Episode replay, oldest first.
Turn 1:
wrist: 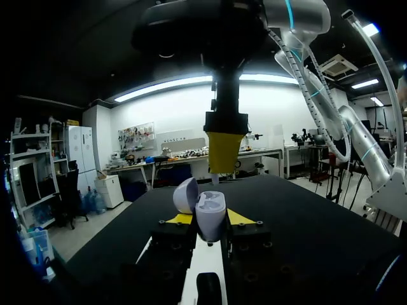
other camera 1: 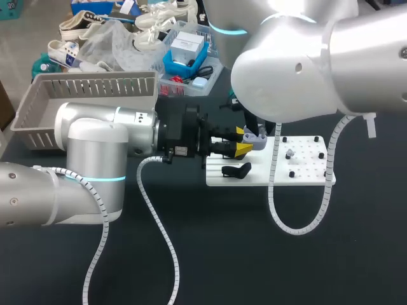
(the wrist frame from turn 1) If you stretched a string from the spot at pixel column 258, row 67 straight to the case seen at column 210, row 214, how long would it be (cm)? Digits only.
358

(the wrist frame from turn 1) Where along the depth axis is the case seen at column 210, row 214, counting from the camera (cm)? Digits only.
10

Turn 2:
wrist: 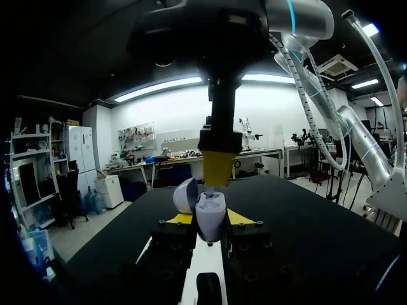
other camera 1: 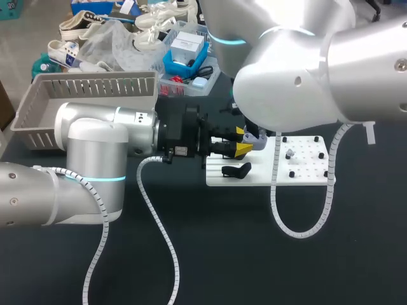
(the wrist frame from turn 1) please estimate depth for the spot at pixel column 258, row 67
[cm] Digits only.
259

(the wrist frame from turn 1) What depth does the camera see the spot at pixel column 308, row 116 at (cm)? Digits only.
301

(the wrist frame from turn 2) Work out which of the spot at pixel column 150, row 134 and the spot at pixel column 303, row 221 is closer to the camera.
spot at pixel column 303, row 221

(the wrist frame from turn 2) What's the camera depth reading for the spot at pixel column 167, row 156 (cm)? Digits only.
287

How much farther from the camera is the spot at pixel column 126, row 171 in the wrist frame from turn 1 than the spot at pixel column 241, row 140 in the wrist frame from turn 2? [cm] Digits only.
285

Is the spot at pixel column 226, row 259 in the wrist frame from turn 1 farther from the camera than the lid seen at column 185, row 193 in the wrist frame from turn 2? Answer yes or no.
yes

